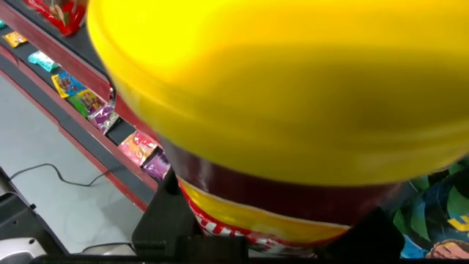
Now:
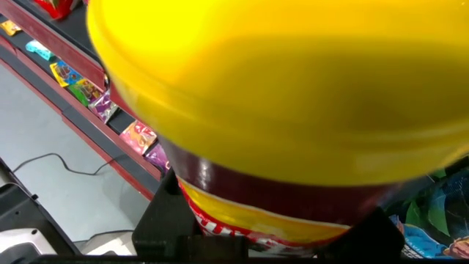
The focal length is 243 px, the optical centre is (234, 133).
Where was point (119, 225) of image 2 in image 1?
[112, 237]
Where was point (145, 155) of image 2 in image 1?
[143, 167]
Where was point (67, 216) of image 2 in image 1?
[59, 228]
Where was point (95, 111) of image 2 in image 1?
[94, 122]
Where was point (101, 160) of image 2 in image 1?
[97, 171]
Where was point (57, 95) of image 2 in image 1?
[56, 106]
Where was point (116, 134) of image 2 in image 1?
[115, 145]
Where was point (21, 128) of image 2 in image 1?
[17, 138]
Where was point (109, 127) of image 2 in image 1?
[108, 138]
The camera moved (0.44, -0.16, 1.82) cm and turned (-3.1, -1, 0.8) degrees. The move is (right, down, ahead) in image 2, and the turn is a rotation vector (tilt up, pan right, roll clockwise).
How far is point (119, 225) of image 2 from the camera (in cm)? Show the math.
In image 1: (112, 237)
Lens distortion: small
Corrected for the turn = (112, 237) rotated by (3.1, 1, -0.8) degrees = (121, 223)
Parallax in x = 121 − 119 = 2 px, too small to triangulate
Estimated depth ≈ 112.0 cm
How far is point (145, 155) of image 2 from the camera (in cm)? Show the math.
In image 1: (143, 167)
Lens distortion: small
Corrected for the turn = (143, 167) rotated by (3.1, 1, -0.8) degrees = (149, 155)
Parallax in x = 149 − 145 = 4 px, too small to triangulate
Estimated depth ≈ 74.8 cm
